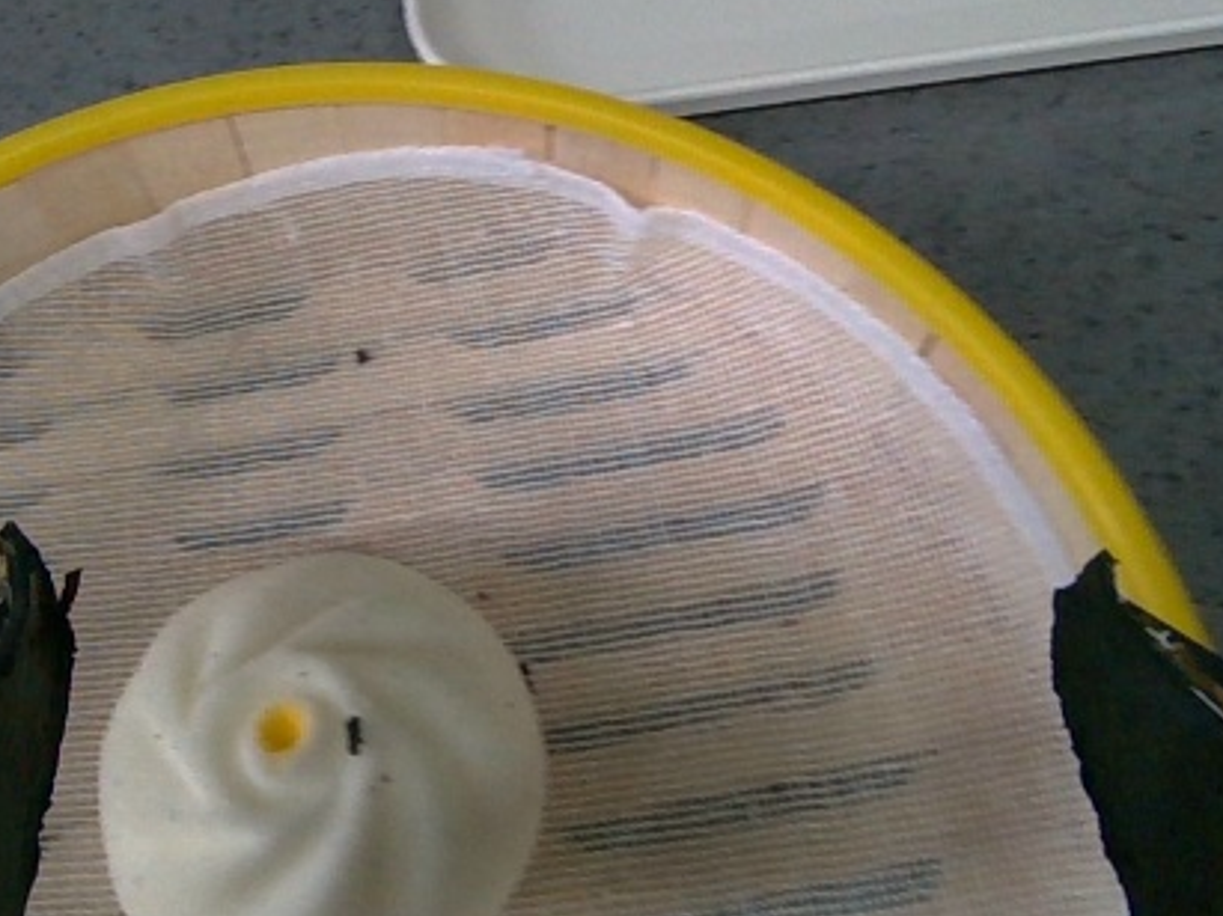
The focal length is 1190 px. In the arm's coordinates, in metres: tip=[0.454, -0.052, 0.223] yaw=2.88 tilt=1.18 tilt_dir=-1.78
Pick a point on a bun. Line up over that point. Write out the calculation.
Bun: at (322, 789)
Spot straight below the gripper: (554, 831)
Error right in the image ≈ -0.026 m
Error up in the image ≈ -0.001 m
Image right, in the arm's axes = (cos(yaw), sin(yaw)) = (cos(2.88), sin(2.88)) = (-0.966, 0.259)
Image up, in the arm's axes = (-sin(yaw), cos(yaw)) = (-0.259, -0.966)
Move = error right × image right + error up × image up = -0.026 × (-0.966, 0.259) + (-0.001) × (-0.259, -0.966) = (0.025, -0.006) m
New position = tip + move = (0.454, -0.052) + (0.025, -0.006) = (0.479, -0.058) m
Length of the move = √(0.025² + (-0.006)²) = 0.026 m
Already lined up (within 0.02 m)? 0.026 ≥ 0.02, so no
